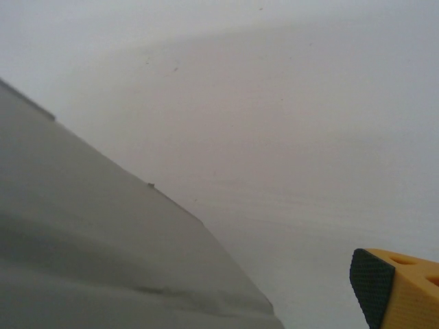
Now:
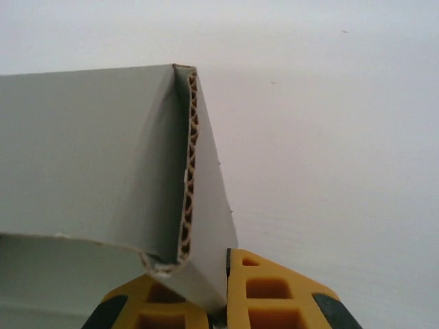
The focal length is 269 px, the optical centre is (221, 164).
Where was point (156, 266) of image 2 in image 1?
on the gripper
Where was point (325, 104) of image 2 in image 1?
[326, 11]
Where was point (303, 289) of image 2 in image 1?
on the gripper
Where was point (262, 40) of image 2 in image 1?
out of view
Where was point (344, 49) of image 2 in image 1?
out of view
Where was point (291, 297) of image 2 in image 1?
on the gripper
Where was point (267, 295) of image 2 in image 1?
on the gripper
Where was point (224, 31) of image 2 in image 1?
out of view
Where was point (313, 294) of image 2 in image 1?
on the gripper
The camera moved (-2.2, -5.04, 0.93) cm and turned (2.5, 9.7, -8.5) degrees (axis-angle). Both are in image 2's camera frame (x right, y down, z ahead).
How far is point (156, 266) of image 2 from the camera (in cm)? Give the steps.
Same point in image 1: it moves with the camera, so can't triangulate
Depth by eye ≈ 5.0 cm
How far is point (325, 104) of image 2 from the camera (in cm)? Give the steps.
Same point in image 1: (326, 11)
Lens distortion: small
Corrected for the turn = (326, 11) rotated by (-2.5, -9.7, 8.5) degrees = (293, 46)
Disparity in y = 46 - 104 = -58 px
Pixels from centre = 46 - 164 = -118 px
Depth = (focal length × move down - pixels from centre × move ahead) / disparity = (269 × (-5.04) - (-118) × 0.93) / (-58) = (-1355.76 - (-109.74)) / (-58) = -1246.02 / (-58) = 21.5 cm
